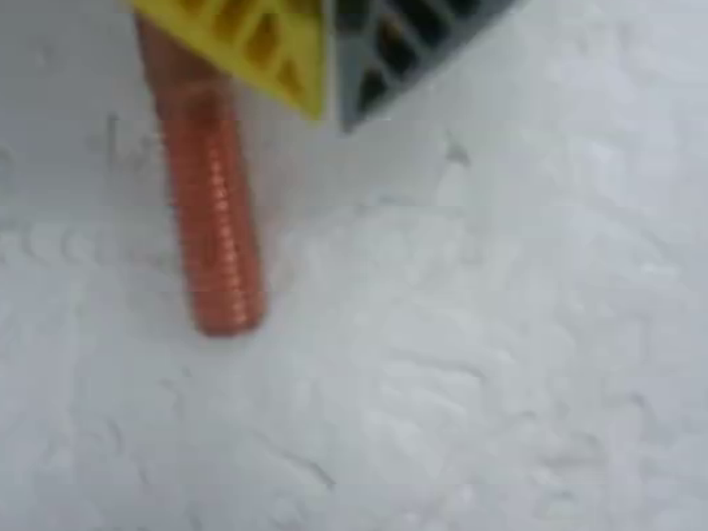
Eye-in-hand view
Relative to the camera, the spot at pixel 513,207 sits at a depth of 14 centimetres.
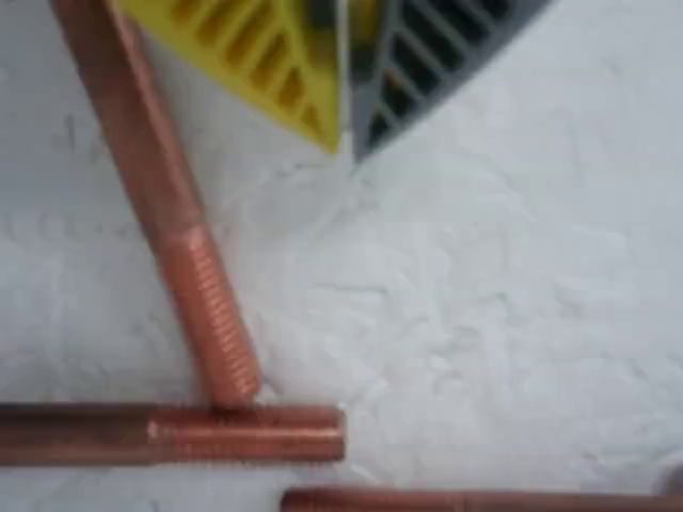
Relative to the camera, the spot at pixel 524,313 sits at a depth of 14 centimetres.
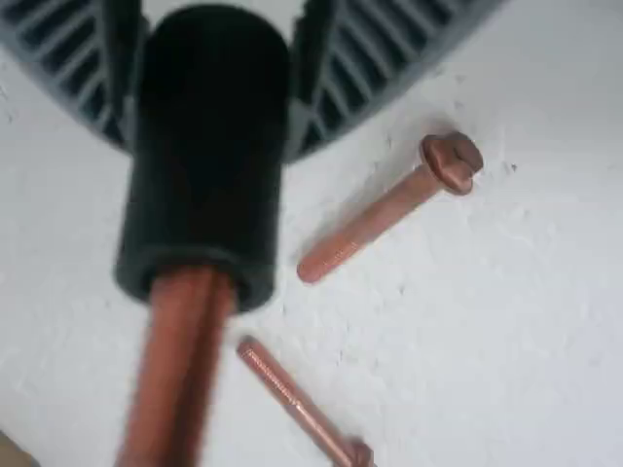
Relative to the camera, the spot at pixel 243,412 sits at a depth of 23 centimetres.
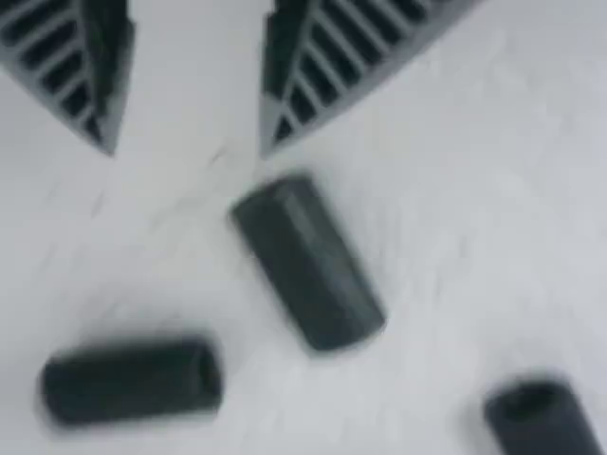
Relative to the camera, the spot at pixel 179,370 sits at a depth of 15 centimetres.
